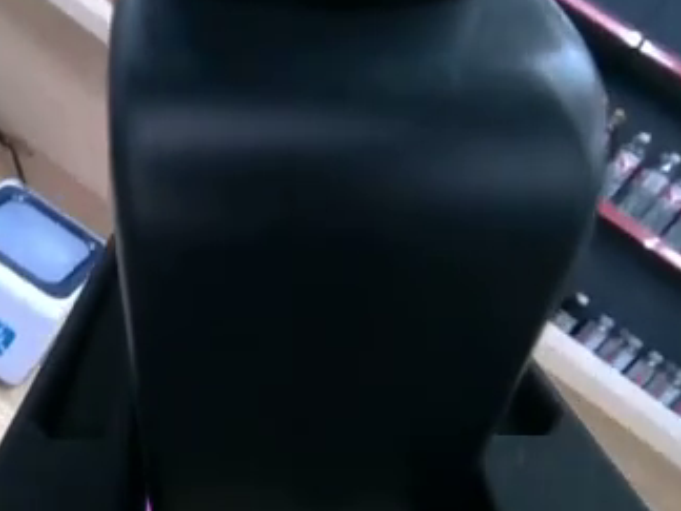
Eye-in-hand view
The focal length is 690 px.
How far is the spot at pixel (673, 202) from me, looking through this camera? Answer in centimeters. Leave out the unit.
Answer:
212.7
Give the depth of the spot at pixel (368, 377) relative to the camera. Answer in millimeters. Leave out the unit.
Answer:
64
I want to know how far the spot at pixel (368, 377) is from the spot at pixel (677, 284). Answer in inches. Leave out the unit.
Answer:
90.0
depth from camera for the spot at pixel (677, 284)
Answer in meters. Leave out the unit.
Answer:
2.148
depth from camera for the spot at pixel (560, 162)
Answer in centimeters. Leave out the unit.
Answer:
5.3
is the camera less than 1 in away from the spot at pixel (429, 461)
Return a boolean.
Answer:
false
